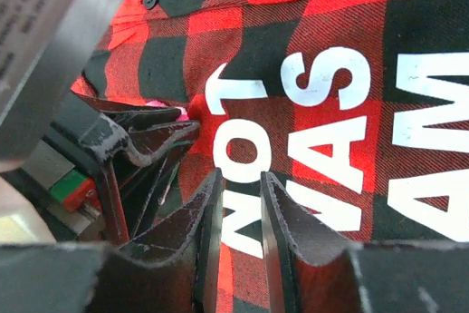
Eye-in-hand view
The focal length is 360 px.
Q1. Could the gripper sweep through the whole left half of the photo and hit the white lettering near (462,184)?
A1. no

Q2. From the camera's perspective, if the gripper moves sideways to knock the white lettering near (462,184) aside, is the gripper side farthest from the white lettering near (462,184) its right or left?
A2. left

